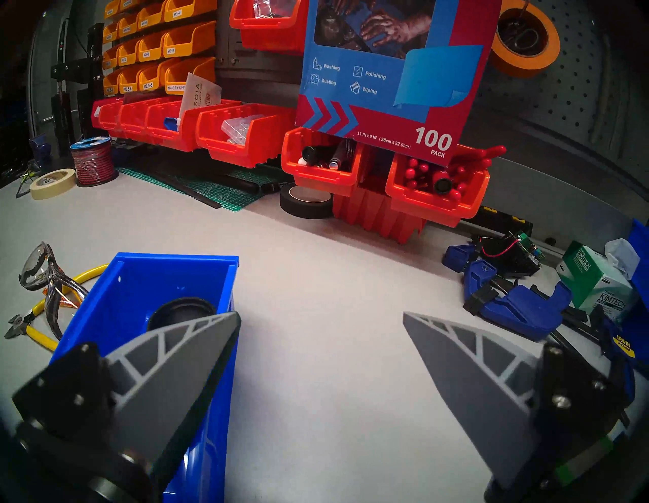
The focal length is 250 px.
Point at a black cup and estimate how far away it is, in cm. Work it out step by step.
Location: (182, 309)
Edge pixels: (150, 317), (210, 303)
Size in the image = √((210 − 150)² + (317 − 303)²) = 62 px
Actual size ≈ 5.0 cm
Distance from the camera = focal length × actual size / size in the image = 250 × 5.0 / 62 = 20.2 cm
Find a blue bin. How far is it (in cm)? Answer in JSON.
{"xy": [168, 270], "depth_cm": 20.0}
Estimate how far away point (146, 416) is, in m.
0.054
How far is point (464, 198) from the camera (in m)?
0.266
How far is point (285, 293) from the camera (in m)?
0.281
